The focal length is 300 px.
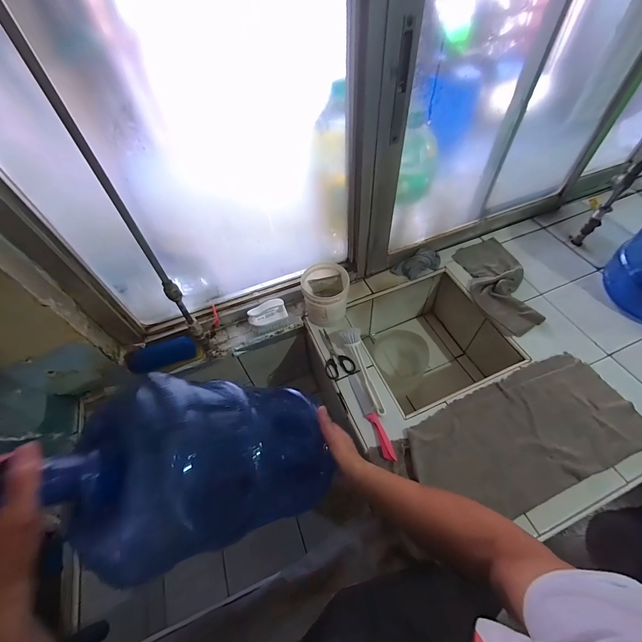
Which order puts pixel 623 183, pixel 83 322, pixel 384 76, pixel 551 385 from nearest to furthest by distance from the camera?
pixel 384 76
pixel 83 322
pixel 551 385
pixel 623 183

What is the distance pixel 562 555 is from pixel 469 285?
1.213 metres

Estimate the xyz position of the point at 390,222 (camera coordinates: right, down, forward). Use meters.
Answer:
(0.173, -0.246, 0.758)

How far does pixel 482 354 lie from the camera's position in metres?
0.864

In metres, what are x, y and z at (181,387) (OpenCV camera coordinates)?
(-0.194, 0.092, 0.422)

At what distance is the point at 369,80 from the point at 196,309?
0.599 m

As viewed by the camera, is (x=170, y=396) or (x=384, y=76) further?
(x=384, y=76)

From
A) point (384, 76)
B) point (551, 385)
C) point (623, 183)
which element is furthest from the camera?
point (623, 183)

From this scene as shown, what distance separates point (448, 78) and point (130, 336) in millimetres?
1836

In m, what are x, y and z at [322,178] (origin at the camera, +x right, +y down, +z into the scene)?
(0.004, -0.320, 0.682)

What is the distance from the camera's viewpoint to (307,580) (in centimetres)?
48.9

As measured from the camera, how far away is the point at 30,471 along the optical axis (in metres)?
0.309

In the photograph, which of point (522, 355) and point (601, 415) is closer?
point (601, 415)

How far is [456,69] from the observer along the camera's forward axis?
1.487 meters

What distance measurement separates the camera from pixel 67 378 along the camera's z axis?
2.169 feet

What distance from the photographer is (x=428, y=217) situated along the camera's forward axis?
83.2 centimetres

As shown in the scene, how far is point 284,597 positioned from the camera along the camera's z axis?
47.4 centimetres

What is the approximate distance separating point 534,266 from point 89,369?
1.193m

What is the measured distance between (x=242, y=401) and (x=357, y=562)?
1.063 ft

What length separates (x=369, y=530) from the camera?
516 mm

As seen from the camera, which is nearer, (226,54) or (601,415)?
(601,415)

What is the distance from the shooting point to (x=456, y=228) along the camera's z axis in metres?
0.885

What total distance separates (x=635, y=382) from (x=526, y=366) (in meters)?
0.213
